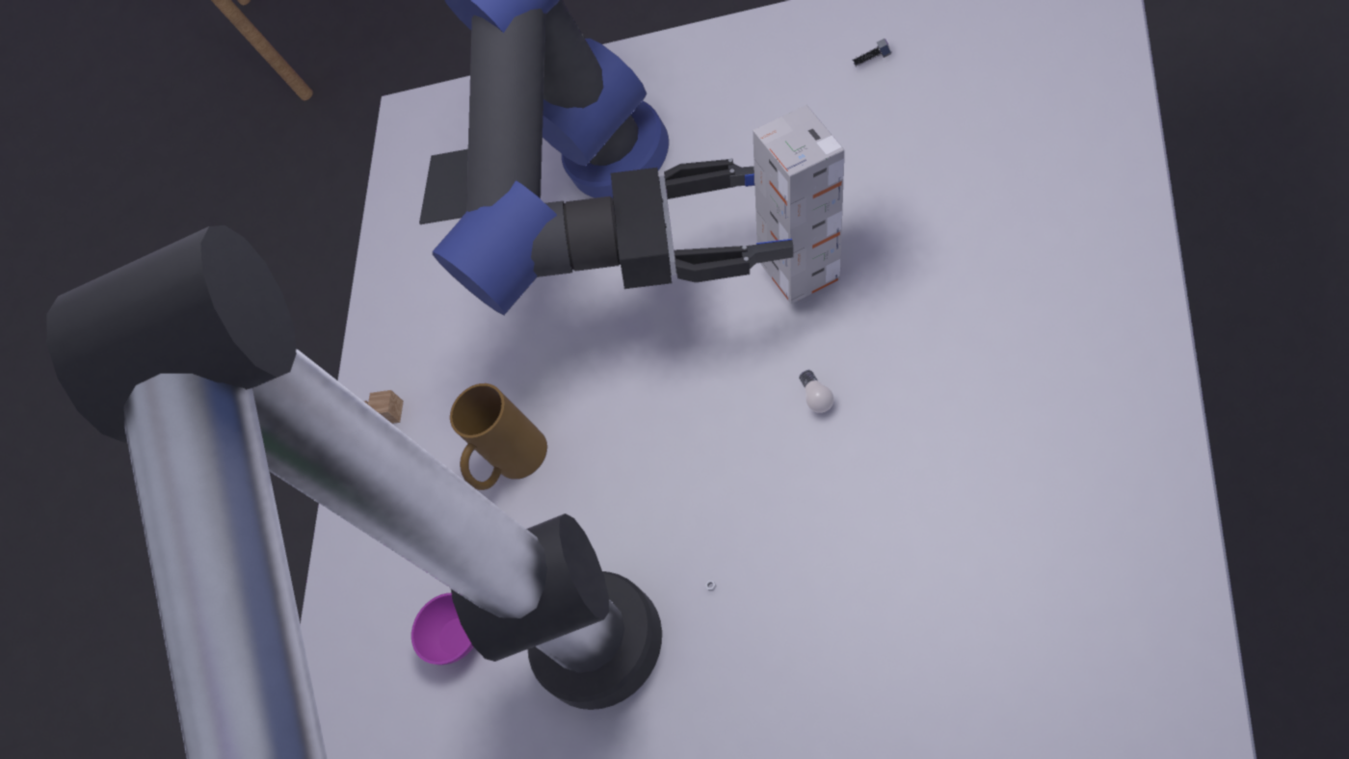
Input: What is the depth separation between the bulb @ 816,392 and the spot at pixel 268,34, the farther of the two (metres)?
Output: 1.68 metres
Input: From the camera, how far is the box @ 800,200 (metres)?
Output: 1.57 metres
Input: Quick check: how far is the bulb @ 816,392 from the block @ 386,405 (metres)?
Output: 0.53 metres
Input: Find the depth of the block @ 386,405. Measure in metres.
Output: 1.84 metres
